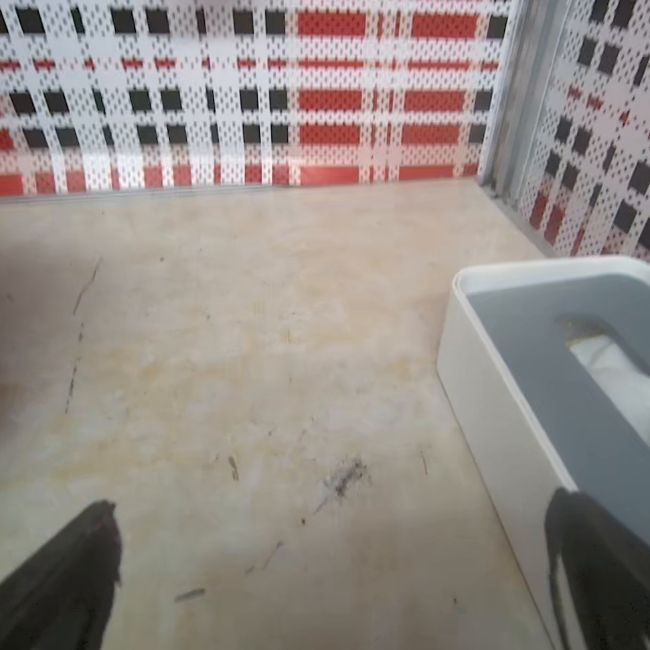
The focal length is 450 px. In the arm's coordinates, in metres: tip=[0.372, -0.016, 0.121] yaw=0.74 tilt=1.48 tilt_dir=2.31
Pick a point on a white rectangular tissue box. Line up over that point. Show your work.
White rectangular tissue box: at (472, 385)
Spot straight below the gripper: below the image
Offset right in the image ≈ 0.073 m
Offset up in the image ≈ 0.116 m
Image right, in the arm's axes = (cos(yaw), sin(yaw)) = (cos(0.74), sin(0.74)) = (0.738, 0.674)
Image up, in the arm's axes = (-sin(yaw), cos(yaw)) = (-0.674, 0.738)
Move = offset right × image right + offset up × image up = 0.073 × (0.738, 0.674) + 0.116 × (-0.674, 0.738) = (-0.024, 0.135) m
Target = tip + move = (0.372, -0.016) + (-0.024, 0.135) = (0.348, 0.119) m
Distance to move = √((-0.024)² + 0.135²) = 0.137 m
Lined up already (within 0.02 m)? 0.137 ≥ 0.02, so no
